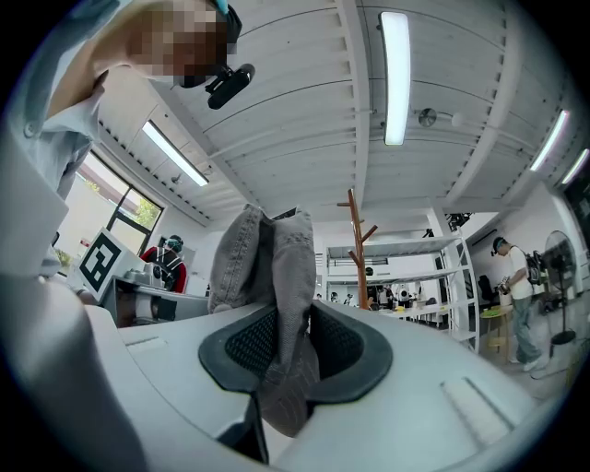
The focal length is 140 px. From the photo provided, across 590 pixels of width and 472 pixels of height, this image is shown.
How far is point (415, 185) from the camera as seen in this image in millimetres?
1868

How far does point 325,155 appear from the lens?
171.0cm

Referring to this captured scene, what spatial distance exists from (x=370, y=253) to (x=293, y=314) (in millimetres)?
2088

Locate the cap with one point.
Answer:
[272,268]

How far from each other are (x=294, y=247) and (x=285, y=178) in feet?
7.466

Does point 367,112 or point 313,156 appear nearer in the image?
point 367,112

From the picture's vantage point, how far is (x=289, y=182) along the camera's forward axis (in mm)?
2252

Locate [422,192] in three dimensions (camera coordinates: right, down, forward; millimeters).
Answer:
(2287, -765, 1948)

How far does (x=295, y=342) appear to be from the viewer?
88mm

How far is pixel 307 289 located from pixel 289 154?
6.585 feet

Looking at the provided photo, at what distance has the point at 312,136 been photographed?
149.1 centimetres

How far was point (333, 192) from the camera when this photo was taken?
2.339m

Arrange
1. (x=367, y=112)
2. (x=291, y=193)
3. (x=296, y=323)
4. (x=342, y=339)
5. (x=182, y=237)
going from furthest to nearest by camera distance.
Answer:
(x=182, y=237) → (x=291, y=193) → (x=367, y=112) → (x=296, y=323) → (x=342, y=339)

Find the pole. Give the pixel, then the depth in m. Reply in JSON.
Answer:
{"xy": [359, 251], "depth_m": 0.550}

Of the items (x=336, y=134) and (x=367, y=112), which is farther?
(x=336, y=134)

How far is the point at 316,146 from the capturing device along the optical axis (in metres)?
1.598

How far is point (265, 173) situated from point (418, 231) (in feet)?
13.094

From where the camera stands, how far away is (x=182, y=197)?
277.6 centimetres

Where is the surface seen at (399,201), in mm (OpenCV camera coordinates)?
(1958, -626, 2248)
